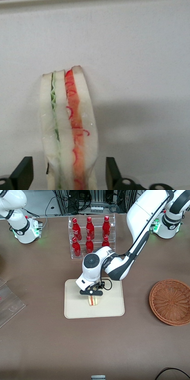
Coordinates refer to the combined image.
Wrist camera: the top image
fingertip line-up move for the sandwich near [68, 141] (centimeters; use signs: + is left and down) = +0.0, -2.7
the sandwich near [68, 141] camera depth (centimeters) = 14.4
